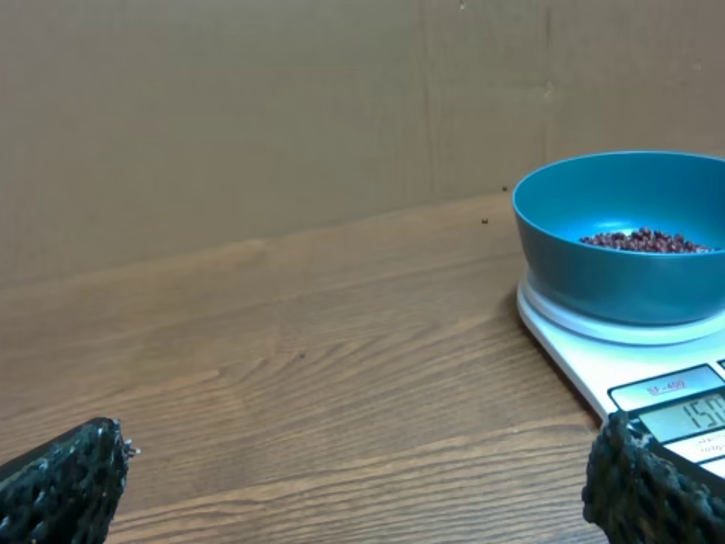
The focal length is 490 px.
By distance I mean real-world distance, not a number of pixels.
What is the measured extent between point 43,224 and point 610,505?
2.133 feet

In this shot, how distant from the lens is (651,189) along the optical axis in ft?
1.274

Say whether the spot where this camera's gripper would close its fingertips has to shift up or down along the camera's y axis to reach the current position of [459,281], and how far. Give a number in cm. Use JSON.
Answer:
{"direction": "up", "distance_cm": 2.5}

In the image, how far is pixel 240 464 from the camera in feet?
1.019

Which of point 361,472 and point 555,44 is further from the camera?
point 555,44

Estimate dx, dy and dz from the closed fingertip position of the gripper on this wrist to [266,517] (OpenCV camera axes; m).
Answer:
(-0.054, 0.105, 0.181)

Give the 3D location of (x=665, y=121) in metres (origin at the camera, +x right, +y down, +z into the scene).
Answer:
(0.390, -0.193, 0.625)

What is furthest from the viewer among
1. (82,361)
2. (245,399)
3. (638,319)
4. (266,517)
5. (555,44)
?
(555,44)

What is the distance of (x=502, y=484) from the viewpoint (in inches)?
10.66

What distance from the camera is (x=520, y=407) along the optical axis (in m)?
0.316

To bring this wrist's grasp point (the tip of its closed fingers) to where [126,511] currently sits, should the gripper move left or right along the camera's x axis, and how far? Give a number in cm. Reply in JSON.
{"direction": "left", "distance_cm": 14.2}

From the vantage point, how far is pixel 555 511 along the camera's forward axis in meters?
0.252

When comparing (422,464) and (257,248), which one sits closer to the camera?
(422,464)

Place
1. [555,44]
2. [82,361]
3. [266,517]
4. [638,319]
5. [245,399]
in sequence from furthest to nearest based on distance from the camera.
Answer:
[555,44] → [82,361] → [245,399] → [638,319] → [266,517]

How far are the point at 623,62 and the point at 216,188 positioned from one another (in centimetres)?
50.8

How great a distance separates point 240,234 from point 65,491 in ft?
1.816

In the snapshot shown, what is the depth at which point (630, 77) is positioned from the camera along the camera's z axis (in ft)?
1.941

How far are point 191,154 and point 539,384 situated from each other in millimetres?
445

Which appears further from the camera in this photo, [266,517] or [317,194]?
[317,194]

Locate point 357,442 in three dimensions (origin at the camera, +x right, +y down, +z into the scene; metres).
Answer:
(-0.003, 0.108, 0.312)

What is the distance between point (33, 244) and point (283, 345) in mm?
379

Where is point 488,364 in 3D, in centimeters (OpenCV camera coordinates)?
(9.1, 6.7, 35.5)

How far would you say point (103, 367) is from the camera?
42.5 cm

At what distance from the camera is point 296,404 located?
0.351 meters

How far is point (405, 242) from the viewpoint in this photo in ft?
1.787

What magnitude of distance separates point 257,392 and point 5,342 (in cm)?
30.6

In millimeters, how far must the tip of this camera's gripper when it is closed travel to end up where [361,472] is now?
215
